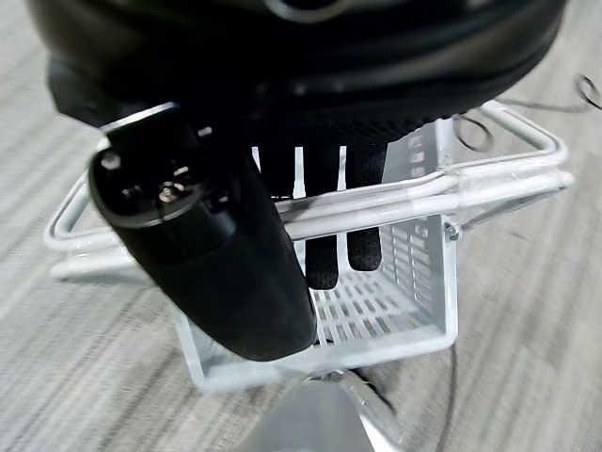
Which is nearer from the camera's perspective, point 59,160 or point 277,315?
point 277,315

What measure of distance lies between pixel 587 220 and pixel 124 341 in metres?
1.170

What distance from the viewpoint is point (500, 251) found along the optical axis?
707 millimetres

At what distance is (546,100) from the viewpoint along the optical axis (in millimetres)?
878

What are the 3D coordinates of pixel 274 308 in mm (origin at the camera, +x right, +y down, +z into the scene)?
(-7, 21, 80)

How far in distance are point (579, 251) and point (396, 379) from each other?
23.53 inches

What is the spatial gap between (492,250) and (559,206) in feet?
0.836

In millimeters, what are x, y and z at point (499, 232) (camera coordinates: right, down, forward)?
(509, -8, 724)

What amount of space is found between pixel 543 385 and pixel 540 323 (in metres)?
0.134

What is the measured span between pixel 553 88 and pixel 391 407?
42.26 inches

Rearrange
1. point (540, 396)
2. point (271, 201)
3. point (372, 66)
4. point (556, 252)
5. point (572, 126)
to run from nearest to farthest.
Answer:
1. point (372, 66)
2. point (271, 201)
3. point (540, 396)
4. point (556, 252)
5. point (572, 126)

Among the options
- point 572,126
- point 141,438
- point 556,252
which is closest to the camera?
point 141,438

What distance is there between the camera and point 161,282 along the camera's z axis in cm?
6.2

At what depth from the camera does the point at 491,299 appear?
0.667m

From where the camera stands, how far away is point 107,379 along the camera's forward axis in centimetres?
55.0

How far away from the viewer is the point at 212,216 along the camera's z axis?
5.6 cm

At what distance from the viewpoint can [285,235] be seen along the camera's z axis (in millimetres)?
81

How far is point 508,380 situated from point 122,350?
0.812 meters

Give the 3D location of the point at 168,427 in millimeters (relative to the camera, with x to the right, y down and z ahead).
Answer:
(-246, 361, 533)

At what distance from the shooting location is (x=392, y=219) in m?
0.109

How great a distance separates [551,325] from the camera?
0.663 m

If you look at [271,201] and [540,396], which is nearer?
[271,201]
